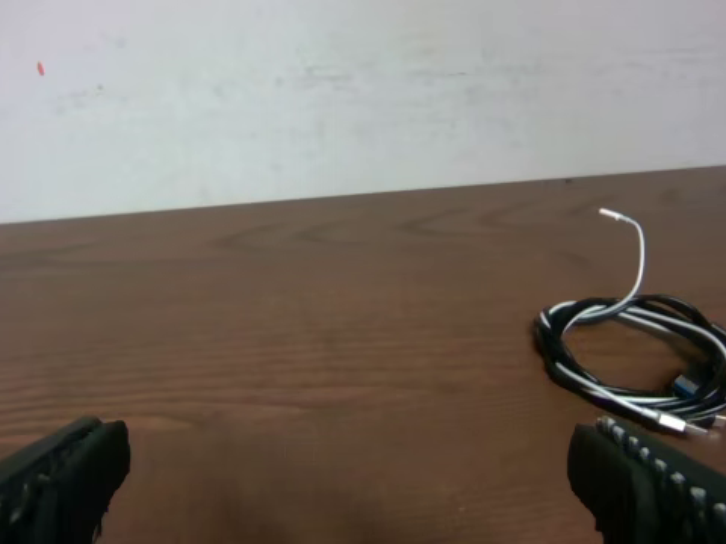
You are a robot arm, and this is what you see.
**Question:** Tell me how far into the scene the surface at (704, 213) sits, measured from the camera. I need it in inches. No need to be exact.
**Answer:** about 22 inches

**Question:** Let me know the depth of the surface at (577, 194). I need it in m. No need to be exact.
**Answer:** about 0.61 meters

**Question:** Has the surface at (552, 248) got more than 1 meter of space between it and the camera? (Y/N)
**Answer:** N

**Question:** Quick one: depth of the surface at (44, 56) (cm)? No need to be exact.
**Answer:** about 47 centimeters

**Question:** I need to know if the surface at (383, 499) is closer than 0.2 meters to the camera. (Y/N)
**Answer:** N

